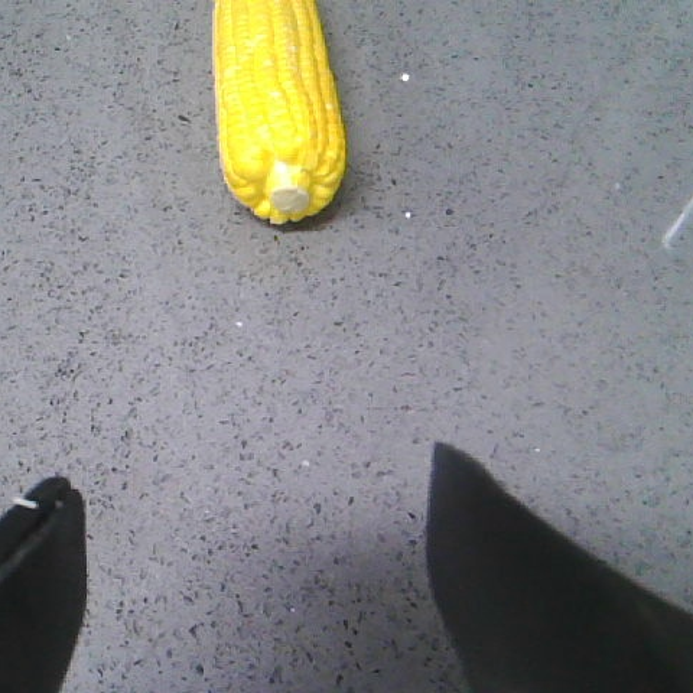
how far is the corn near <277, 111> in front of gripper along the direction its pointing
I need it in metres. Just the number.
0.180
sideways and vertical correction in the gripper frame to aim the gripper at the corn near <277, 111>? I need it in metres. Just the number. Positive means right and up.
0.007, 0.054
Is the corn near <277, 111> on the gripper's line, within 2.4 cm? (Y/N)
N.
